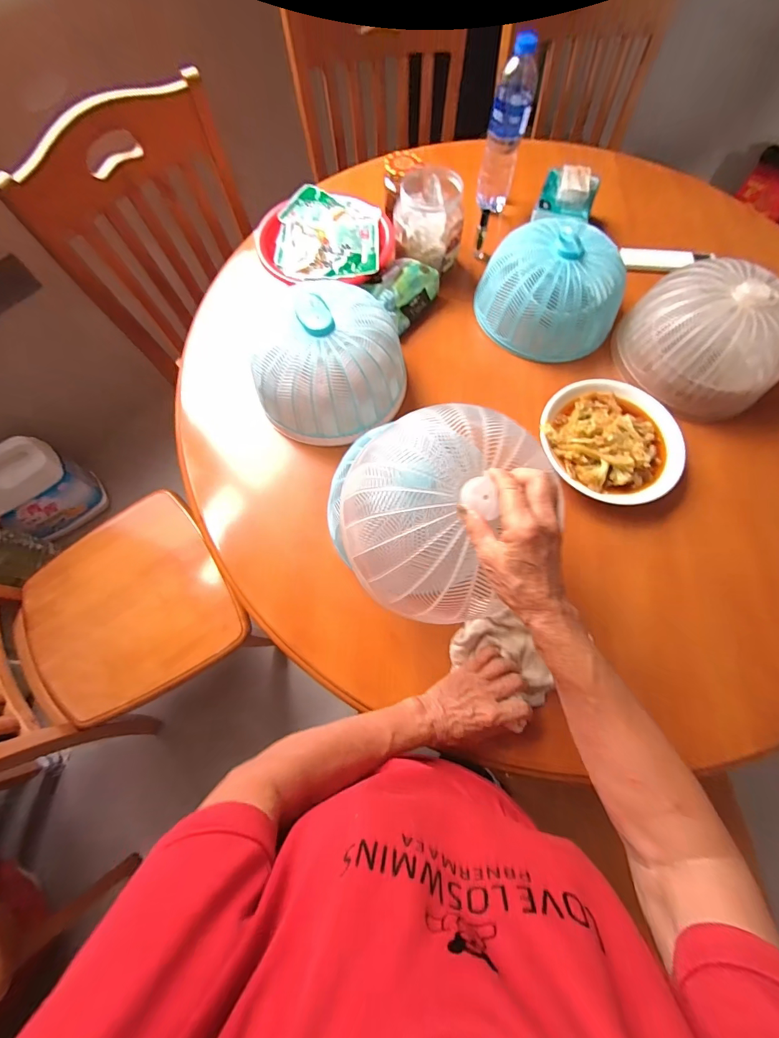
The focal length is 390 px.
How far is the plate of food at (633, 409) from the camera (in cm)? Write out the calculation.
Endpoints: (541, 442), (685, 442)
Actual size ≈ 21.5 cm
Apparent size = 685 - 541 = 144 px
Depth = focal length * actual size / apparent size = 390 * 21.5 / 144 = 58.2 cm
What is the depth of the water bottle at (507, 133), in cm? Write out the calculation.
Endpoints: (531, 30), (485, 212)
Actual size ≈ 33.5 cm
Apparent size = sqrt((531 - 485)^2 + (212 - 30)^2) = 188 px
Depth = focal length * actual size / apparent size = 390 * 33.5 / 188 = 69.5 cm
